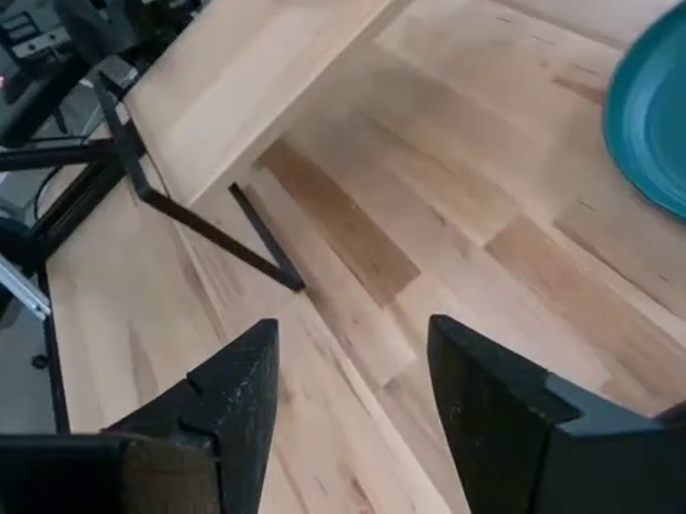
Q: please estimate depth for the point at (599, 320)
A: Depth: 30 cm.
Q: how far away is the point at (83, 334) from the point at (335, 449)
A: That's roughly 38 cm.
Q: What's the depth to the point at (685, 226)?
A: Roughly 30 cm from the viewpoint.
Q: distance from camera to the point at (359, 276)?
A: Somewhere near 39 cm.
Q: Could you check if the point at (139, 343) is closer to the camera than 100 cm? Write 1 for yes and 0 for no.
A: 1
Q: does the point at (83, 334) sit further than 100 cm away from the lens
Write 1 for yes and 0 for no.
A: 0
